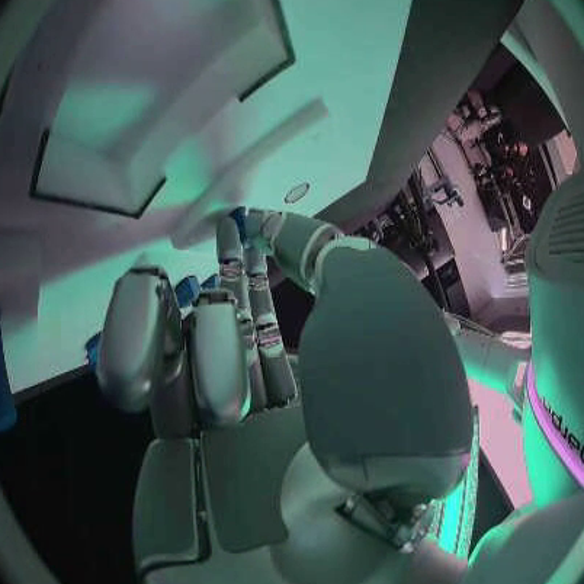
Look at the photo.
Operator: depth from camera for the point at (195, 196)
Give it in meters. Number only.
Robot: 0.095
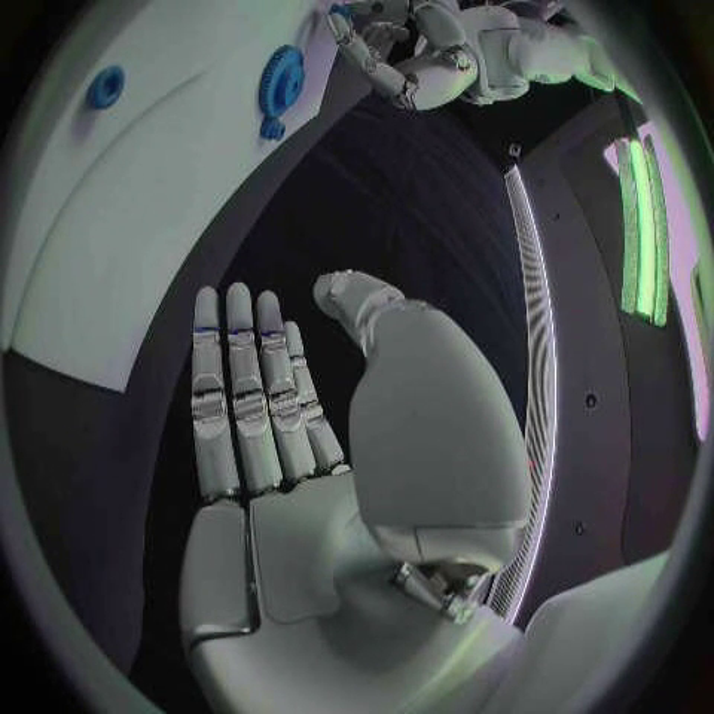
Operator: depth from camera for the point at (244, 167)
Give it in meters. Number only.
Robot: 0.147
